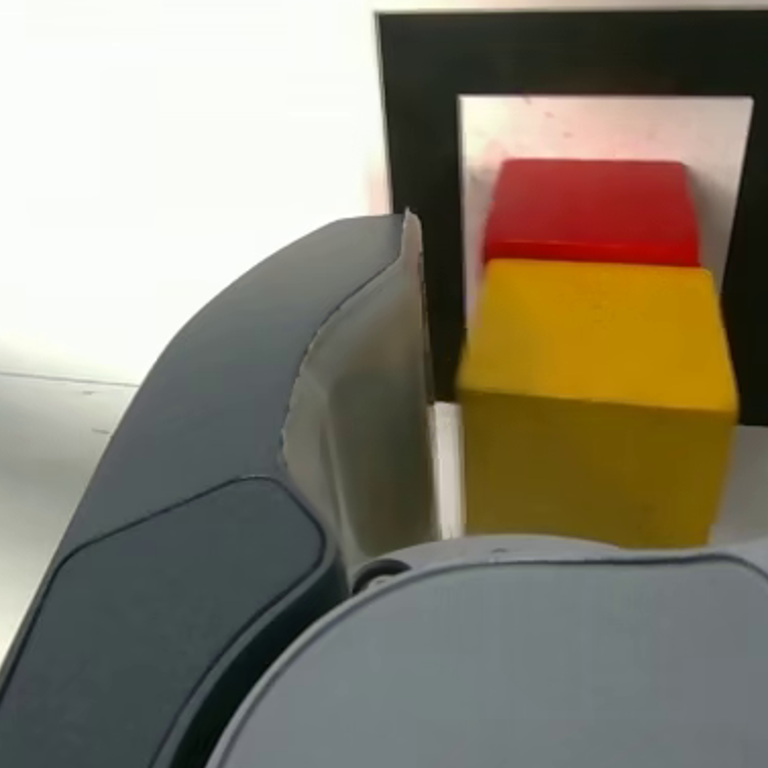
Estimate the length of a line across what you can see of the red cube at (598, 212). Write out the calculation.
Real span ≈ 3.9 cm
Endpoints: (492, 211), (693, 213)
Span in pixels = √((693 − 492)² + (213 − 211)²) = 201 px
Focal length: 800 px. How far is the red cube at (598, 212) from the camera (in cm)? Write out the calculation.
Distance = focal length × real span / span in pixels = 800 × 3.9 / 201 = 15.5 cm
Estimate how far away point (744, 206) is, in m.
0.177
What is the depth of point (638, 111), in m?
0.170
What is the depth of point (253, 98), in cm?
18.6
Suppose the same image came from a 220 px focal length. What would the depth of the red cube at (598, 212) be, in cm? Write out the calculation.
Distance = focal length × real span / span in pixels = 220 × 3.9 / 201 = 4.3 cm
